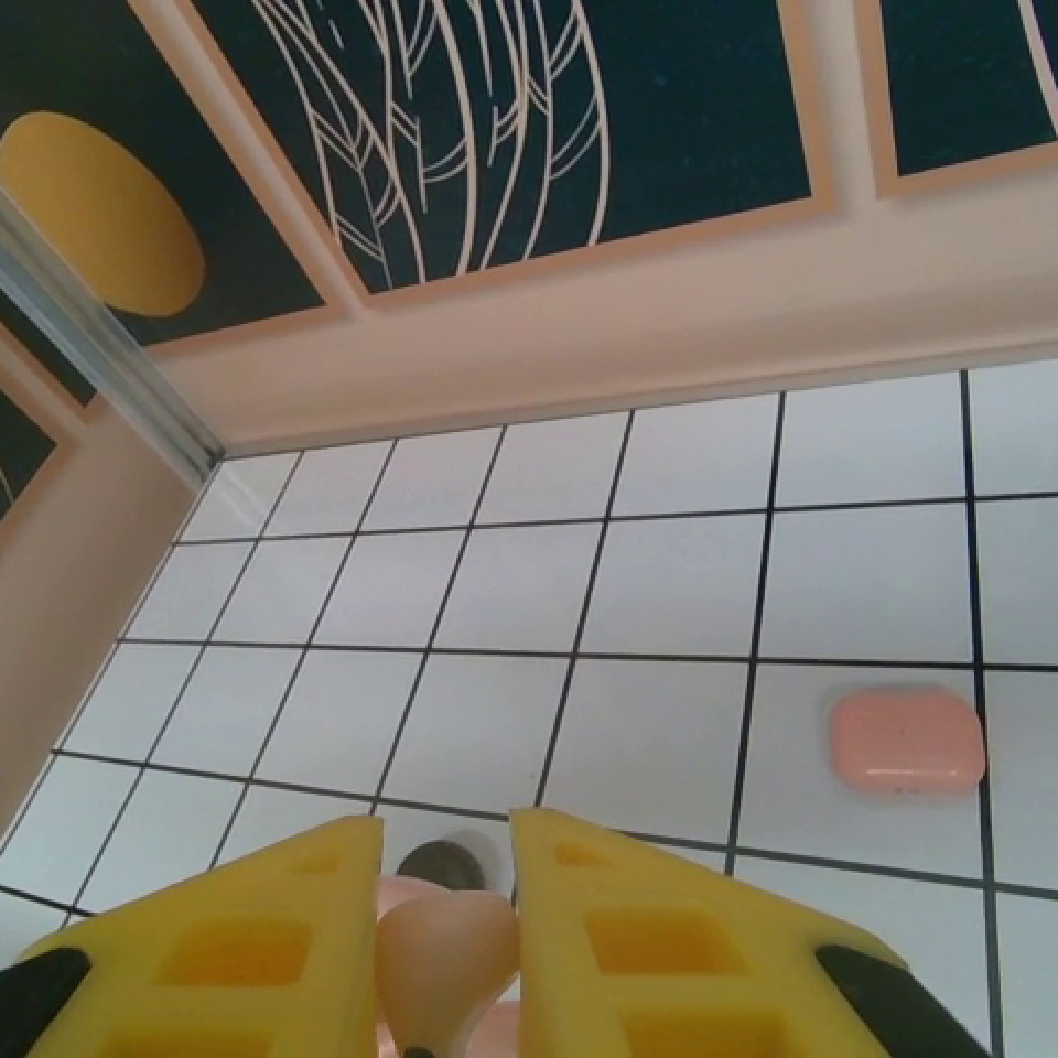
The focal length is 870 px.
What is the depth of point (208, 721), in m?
0.606
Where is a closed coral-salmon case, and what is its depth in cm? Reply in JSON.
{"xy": [909, 739], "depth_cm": 37.1}
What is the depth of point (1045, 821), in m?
0.347
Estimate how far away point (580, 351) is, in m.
0.628
